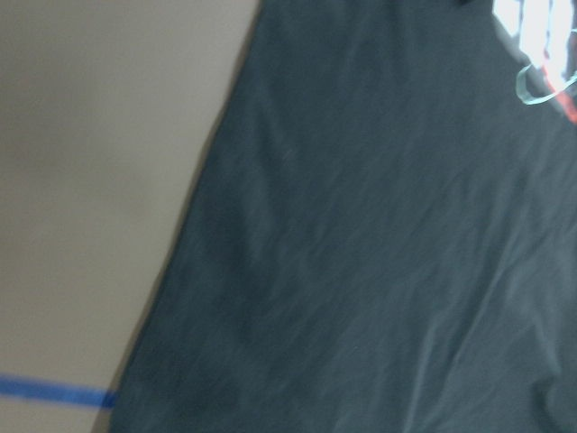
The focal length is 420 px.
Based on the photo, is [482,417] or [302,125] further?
[482,417]

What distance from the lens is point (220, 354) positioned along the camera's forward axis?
25.6cm

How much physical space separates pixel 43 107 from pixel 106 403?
0.509ft

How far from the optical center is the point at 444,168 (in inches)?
13.72

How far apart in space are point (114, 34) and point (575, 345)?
61.1cm

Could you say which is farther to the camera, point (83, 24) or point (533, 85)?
point (533, 85)

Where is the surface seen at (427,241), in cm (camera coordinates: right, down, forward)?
(11.5, 1.8, 34.7)

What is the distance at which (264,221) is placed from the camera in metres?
0.262

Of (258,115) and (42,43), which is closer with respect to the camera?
(42,43)

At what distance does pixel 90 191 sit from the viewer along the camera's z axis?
0.686 ft

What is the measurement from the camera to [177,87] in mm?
226

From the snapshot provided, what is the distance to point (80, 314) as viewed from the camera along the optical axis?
0.214 metres

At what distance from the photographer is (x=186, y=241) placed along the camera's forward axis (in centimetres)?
23.6

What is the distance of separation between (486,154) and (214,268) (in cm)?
27.1

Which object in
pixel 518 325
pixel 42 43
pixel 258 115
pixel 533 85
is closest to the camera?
pixel 42 43

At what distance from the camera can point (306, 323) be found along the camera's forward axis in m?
0.287

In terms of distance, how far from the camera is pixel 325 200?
0.286m

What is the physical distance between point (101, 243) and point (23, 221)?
36 millimetres

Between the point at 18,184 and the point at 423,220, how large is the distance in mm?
277

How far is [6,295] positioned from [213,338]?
110 mm

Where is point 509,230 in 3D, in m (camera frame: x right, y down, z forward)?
(0.216, 0.011, 0.410)

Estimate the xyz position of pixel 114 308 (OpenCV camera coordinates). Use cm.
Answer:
(-9.2, 4.8, 22.3)

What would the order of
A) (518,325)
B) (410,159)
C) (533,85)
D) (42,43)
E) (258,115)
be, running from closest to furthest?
(42,43)
(258,115)
(410,159)
(533,85)
(518,325)
